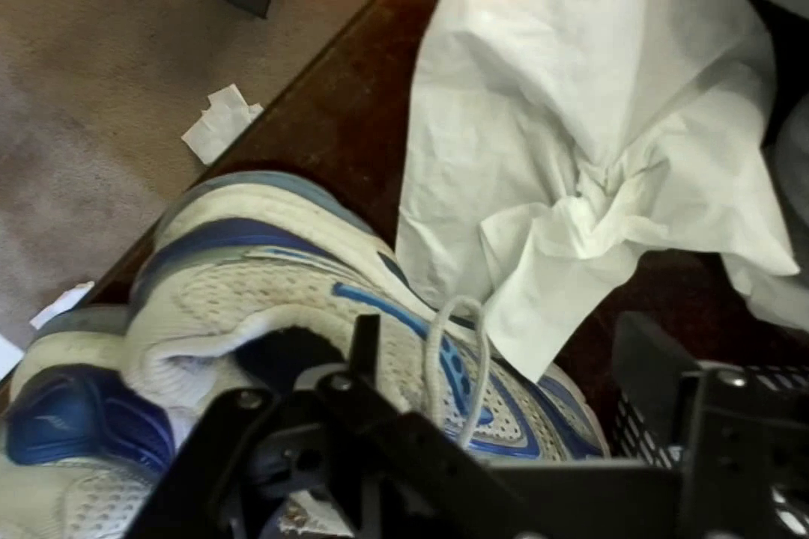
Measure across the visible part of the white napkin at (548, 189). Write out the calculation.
Physical size ≈ 13.7 cm
Opposite edges: (403, 189), (771, 189)
Size in pixels = 771 - 403 = 368 px
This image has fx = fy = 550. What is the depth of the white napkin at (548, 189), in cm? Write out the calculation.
Depth = focal length * physical size / size in pixels = 550 * 13.7 / 368 = 20.5 cm
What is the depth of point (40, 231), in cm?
113.1
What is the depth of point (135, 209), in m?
1.11
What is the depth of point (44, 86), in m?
1.01
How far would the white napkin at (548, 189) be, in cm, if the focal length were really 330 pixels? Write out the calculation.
Depth = focal length * physical size / size in pixels = 330 * 13.7 / 368 = 12.3 cm
